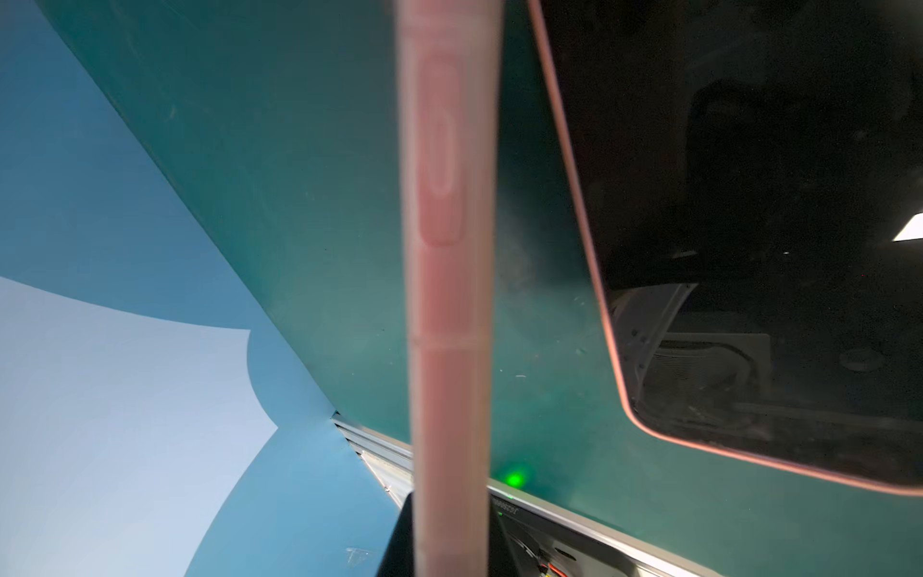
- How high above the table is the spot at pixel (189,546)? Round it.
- about 19 cm
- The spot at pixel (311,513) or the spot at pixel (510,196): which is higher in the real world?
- the spot at pixel (311,513)
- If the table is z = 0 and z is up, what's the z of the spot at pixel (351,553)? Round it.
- about 10 cm
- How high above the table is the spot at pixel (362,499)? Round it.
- about 5 cm
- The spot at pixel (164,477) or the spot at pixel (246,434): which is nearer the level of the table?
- the spot at pixel (246,434)
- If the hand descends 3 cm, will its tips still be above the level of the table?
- yes
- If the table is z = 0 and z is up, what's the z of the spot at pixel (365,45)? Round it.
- about 0 cm
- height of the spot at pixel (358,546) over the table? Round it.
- about 9 cm
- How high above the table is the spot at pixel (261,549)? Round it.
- about 16 cm
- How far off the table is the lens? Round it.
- about 10 cm
